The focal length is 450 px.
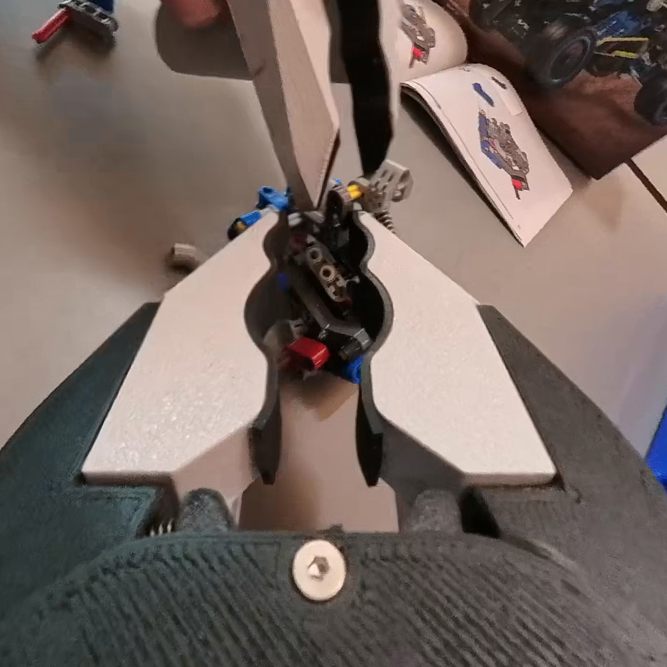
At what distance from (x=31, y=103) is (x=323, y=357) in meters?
0.15

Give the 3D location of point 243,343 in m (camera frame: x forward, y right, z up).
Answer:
(0.085, -0.017, -0.001)

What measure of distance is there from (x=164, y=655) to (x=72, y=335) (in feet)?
0.39

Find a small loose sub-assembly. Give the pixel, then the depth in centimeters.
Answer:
(83, 12), 16.9 centimeters

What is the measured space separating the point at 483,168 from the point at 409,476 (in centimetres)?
25.5

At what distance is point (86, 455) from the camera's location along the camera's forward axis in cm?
6.8

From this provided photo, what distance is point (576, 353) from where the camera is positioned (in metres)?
0.27

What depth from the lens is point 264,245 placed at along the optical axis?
111mm

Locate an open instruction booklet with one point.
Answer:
(496, 149)

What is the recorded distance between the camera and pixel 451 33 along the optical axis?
306 millimetres

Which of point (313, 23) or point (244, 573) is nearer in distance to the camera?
point (244, 573)

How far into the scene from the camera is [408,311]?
9.3 centimetres

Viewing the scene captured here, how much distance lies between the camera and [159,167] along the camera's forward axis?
174 millimetres

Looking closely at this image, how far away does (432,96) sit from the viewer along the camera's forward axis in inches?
10.56

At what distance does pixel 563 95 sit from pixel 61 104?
0.34 metres

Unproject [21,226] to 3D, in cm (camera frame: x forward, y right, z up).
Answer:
(14.3, -10.4, 3.6)

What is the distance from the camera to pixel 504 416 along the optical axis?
0.07m
